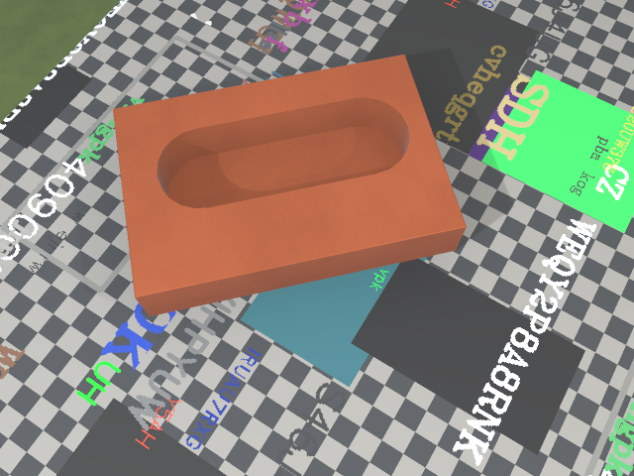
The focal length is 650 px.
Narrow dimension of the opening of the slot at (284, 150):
45 mm
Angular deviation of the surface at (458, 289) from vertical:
90°
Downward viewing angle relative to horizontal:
66°
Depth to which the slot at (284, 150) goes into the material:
25 mm
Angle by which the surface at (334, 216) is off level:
0°
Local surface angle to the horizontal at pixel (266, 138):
89°
